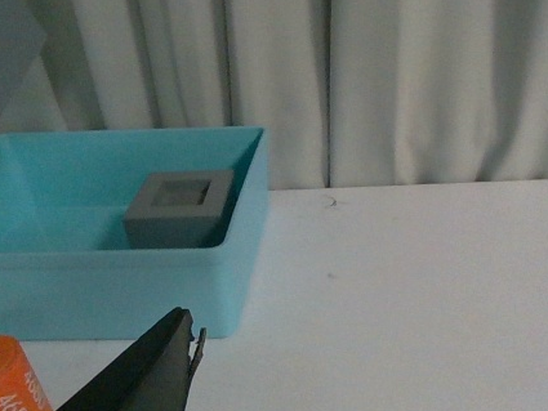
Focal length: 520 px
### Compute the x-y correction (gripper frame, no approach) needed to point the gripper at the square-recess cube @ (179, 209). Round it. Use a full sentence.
Move the gripper 16 cm to the left and 18 cm down.

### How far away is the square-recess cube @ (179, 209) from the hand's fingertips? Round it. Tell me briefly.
About 41 cm straight-line.

